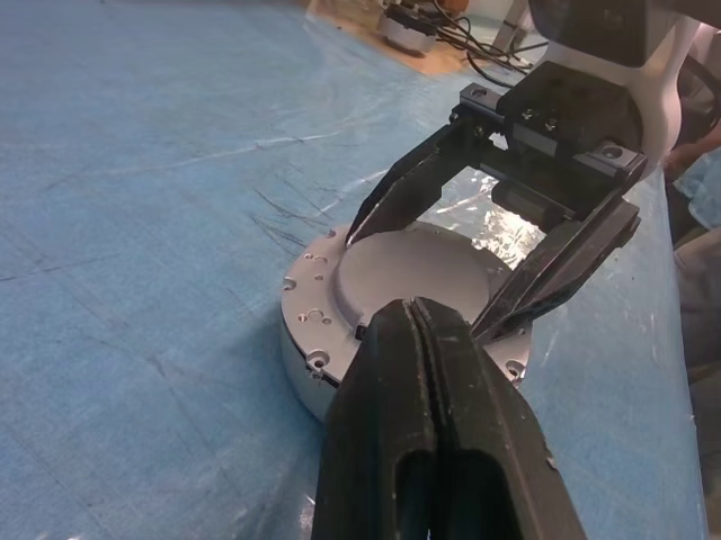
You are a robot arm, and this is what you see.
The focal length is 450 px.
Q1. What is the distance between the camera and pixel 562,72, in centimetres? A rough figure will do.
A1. It's roughly 16 centimetres from the lens.

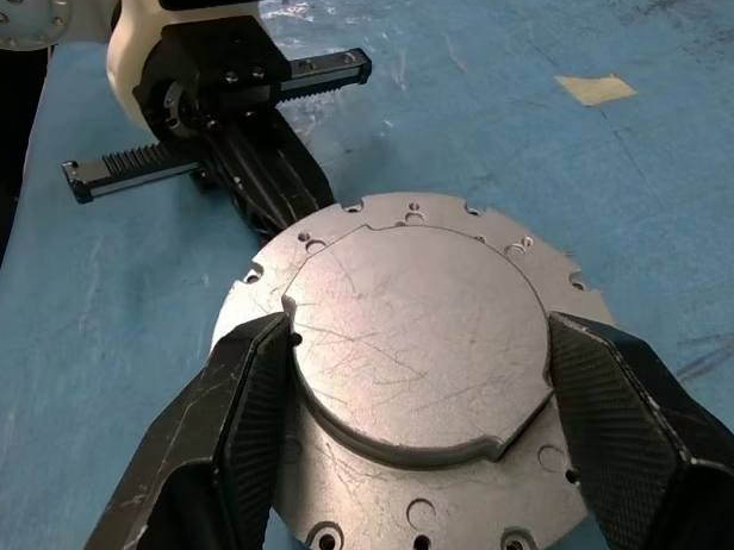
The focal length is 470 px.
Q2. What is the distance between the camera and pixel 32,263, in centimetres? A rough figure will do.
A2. It's roughly 20 centimetres from the lens.

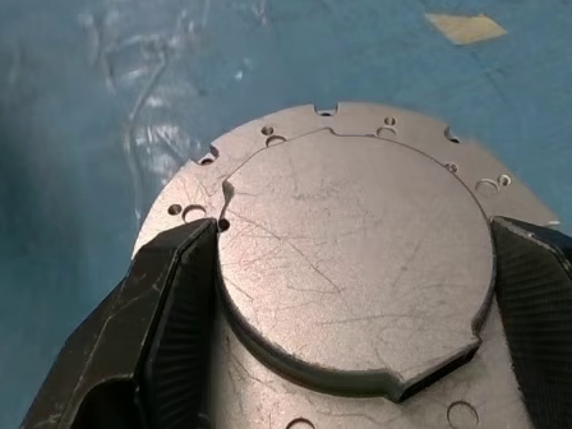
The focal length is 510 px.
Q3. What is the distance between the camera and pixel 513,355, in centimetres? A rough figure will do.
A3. It's roughly 9 centimetres from the lens.

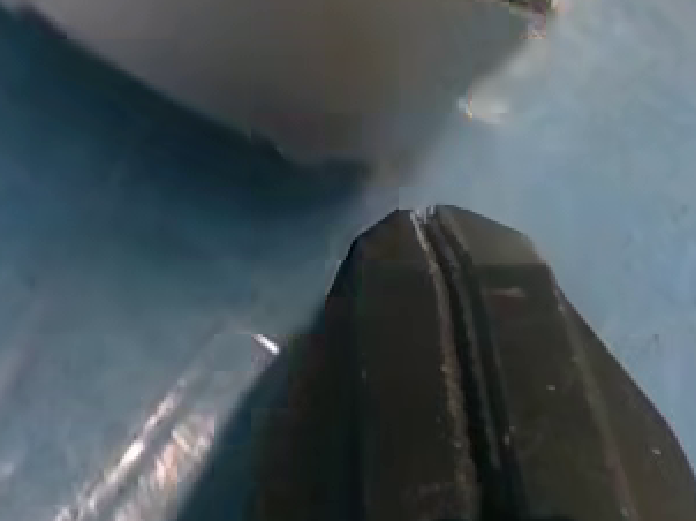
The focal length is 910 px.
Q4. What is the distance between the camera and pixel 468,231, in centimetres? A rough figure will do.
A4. It's roughly 9 centimetres from the lens.

